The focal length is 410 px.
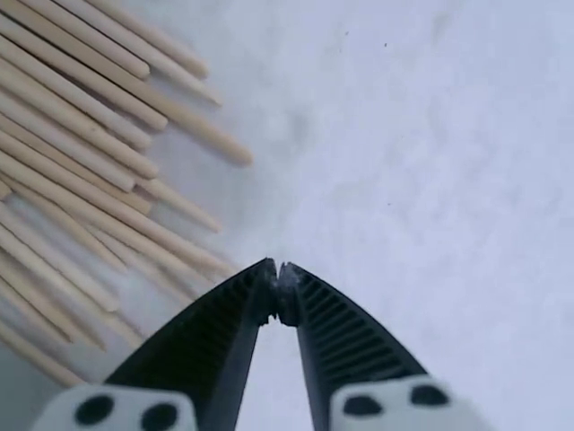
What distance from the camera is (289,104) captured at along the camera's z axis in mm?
138

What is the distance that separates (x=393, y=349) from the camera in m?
0.09

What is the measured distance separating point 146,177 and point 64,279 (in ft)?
0.14

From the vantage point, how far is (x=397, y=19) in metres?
0.14

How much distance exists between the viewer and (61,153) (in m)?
0.13

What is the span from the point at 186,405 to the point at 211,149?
0.08 m

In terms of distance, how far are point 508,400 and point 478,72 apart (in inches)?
5.07

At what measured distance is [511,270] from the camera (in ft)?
0.51

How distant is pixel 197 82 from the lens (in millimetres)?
131

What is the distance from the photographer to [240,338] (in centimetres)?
10.0

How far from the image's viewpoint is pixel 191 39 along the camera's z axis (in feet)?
0.43

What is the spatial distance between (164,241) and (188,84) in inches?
2.03

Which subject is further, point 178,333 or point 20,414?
point 20,414

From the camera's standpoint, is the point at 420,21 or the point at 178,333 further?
the point at 420,21

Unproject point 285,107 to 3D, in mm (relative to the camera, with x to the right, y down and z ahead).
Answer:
(1, -35, 138)

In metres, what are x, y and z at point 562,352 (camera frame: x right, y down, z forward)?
(0.114, 0.058, 0.165)

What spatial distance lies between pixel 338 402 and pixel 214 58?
0.11m

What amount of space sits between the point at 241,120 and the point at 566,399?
174mm

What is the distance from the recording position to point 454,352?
0.517ft

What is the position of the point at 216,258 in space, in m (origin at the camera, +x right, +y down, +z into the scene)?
(-0.023, 0.017, 0.142)
